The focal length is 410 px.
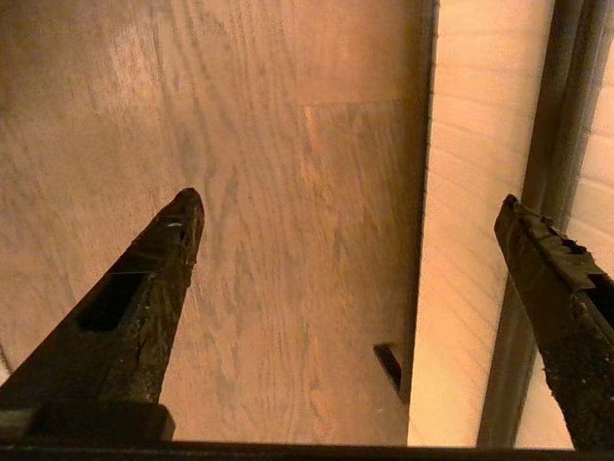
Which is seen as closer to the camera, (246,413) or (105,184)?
(105,184)

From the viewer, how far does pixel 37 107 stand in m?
0.388

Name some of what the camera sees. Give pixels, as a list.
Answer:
- groove (549,161)

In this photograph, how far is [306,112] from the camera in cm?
45.7

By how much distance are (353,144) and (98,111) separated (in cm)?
27.1

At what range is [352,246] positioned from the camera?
531mm

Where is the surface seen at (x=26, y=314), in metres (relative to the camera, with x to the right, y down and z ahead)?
(-0.302, 0.091, 0.445)

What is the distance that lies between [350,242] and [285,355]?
0.621 ft

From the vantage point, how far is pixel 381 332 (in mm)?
599

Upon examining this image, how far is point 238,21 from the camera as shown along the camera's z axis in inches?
16.08

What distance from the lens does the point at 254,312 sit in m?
0.539

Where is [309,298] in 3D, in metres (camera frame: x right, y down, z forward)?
(0.003, 0.090, 0.550)

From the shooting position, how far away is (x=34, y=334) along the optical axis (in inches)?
17.94

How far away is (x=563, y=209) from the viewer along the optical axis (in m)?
0.202

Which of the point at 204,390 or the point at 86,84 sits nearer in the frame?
the point at 86,84

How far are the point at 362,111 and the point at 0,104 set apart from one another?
1.164 feet

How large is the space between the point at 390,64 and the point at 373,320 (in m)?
0.340
